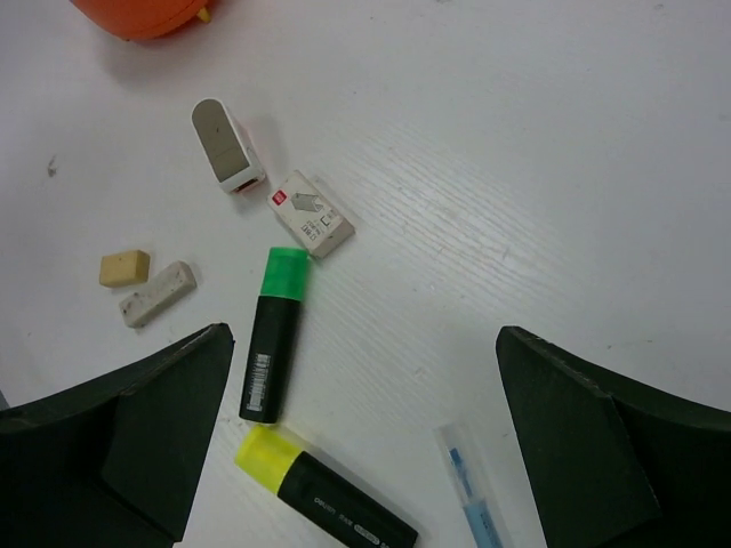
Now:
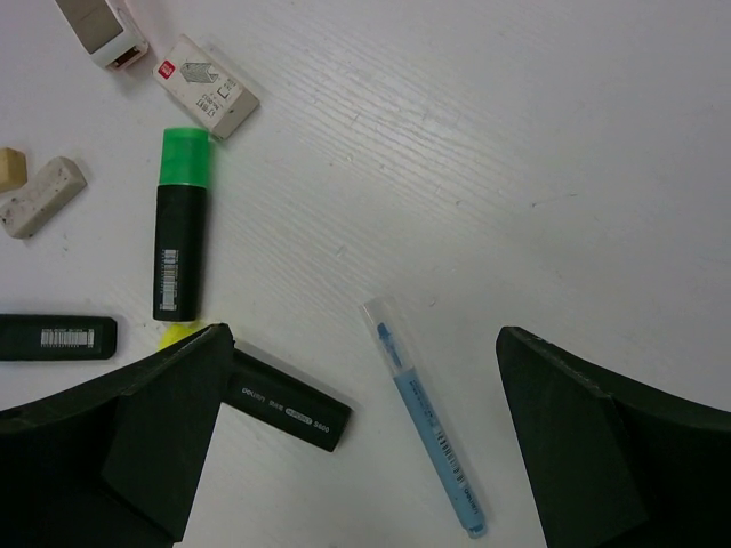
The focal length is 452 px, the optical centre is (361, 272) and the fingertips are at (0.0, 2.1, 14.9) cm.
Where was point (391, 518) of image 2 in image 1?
out of view
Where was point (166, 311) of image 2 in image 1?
[251, 411]
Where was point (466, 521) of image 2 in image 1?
out of view
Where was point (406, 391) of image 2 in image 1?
[476, 524]
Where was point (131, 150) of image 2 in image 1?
[239, 260]
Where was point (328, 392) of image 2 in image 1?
[396, 512]
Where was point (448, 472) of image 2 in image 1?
out of view
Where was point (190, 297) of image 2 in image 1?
[274, 400]
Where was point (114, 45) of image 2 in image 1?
[240, 176]
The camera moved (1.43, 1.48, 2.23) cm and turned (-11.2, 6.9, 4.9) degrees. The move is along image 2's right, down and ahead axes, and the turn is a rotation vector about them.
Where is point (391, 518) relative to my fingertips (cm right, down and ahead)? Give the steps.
Same point in image 1: out of view, so can't triangulate
Estimated depth ≈ 21.6 cm
Right of the camera = (x − centre x) × depth / focal length = (391 − 361) × 21.6 / 452 = 1.4 cm
Down from the camera = (y − centre y) × depth / focal length = (518 − 272) × 21.6 / 452 = 11.8 cm
From the fingertips = (right, down, depth) − fingertips = (1.4, 11.8, 21.6) − (0.0, 2.1, 14.9) = (1.4, 9.7, 6.7) cm
Would the fingertips close on that exact spot? no
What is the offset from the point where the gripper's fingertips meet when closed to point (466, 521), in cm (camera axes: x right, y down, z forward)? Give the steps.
Same point in image 1: out of view, so can't triangulate
Estimated depth ≈ 20.1 cm
Right of the camera = (x − centre x) × depth / focal length = (466 − 361) × 20.1 / 452 = 4.7 cm
Down from the camera = (y − centre y) × depth / focal length = (521 − 272) × 20.1 / 452 = 11.1 cm
From the fingertips = (right, down, depth) − fingertips = (4.7, 11.1, 20.1) − (0.0, 2.1, 14.9) = (4.7, 9.0, 5.2) cm
Would the fingertips close on that exact spot? no
